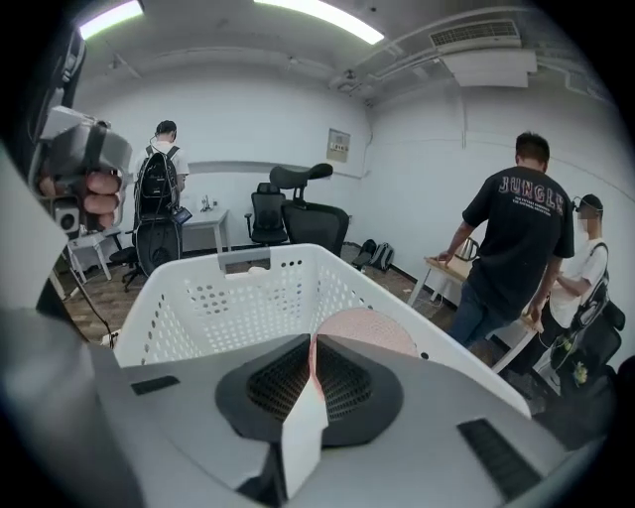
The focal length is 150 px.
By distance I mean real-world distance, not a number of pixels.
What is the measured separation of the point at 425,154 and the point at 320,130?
1.728 metres

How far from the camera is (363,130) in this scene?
2.350m

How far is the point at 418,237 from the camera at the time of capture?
2.025 m

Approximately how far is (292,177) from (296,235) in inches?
16.89

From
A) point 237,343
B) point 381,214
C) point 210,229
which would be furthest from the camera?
point 381,214

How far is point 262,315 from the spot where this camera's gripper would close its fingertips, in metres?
0.187

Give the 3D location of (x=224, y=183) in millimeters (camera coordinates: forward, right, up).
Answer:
(1980, -1385, 1218)

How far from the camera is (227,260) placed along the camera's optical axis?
20.4 cm

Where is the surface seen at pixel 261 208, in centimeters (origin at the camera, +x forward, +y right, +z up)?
(221.0, -82.3, 82.3)

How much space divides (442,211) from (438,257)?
50.35 inches

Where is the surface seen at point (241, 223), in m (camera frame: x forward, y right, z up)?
(2.374, -1.232, 0.642)

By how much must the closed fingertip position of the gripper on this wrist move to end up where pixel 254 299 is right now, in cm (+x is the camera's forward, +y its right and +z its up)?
(13.9, -9.6, -1.2)

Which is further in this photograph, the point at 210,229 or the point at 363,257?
the point at 210,229

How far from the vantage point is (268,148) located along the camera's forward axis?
6.441ft

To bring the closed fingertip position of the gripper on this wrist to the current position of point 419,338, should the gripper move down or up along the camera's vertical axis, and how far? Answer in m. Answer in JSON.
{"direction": "down", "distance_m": 0.025}

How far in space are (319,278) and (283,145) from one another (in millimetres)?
2619

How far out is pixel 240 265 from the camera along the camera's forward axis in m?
2.104

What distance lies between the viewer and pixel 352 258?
271.2 cm

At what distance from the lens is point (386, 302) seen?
0.160 meters

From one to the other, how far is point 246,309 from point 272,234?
81.30 inches

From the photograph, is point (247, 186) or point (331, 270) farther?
point (247, 186)

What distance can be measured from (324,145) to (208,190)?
2.073 m

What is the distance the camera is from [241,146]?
1793 mm

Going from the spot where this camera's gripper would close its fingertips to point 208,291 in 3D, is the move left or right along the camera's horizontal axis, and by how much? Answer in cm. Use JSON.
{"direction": "left", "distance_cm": 15.4}

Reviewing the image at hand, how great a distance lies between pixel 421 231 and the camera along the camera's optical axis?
6.468 feet

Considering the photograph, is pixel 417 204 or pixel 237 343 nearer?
pixel 237 343

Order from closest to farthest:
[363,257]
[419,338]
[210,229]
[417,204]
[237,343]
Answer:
1. [419,338]
2. [237,343]
3. [363,257]
4. [417,204]
5. [210,229]
